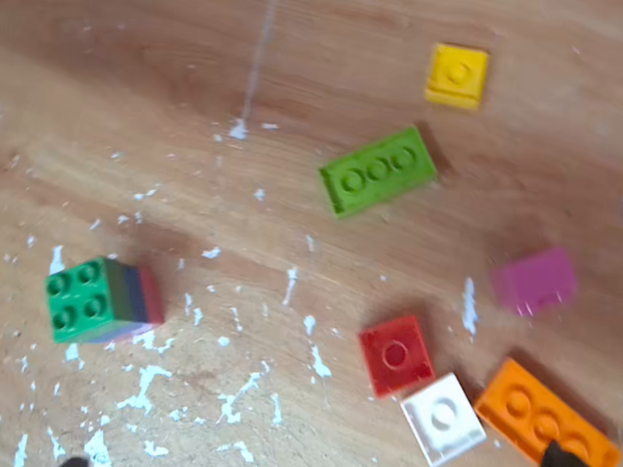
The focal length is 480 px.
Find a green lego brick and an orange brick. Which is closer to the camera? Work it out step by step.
Green lego brick: pixel (364, 178), depth: about 28.7 cm
Orange brick: pixel (526, 412), depth: about 24.3 cm
Comparison: 24.3 < 28.7
Closer to the camera: orange brick
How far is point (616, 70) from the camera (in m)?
0.29
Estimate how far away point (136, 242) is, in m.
0.30
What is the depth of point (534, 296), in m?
0.24
